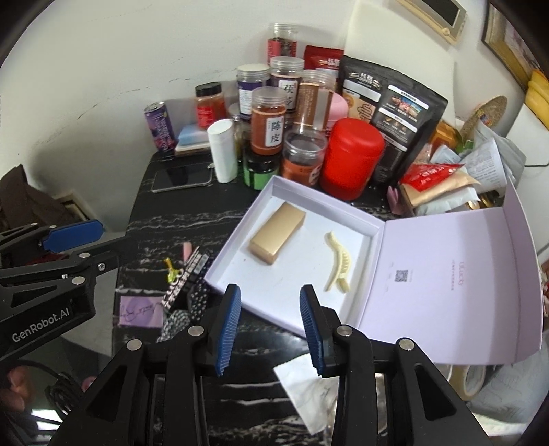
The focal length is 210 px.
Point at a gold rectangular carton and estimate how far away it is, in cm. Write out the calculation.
Location: (277, 237)
Edge pixels: (257, 257), (295, 207)
Span in the image = √((295 - 257)² + (257 - 207)²) = 63 px
Actual span ≈ 10.6 cm
Depth = focal length · actual span / span in the image = 210 · 10.6 / 63 = 35.3 cm
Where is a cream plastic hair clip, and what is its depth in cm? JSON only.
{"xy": [338, 262], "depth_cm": 34.9}
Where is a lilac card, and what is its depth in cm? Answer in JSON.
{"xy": [140, 312], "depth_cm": 28.1}
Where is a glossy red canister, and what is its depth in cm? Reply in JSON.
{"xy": [351, 160], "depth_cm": 33.3}
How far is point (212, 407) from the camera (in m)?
0.229
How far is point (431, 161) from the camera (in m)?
0.408
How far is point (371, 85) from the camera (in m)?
0.311
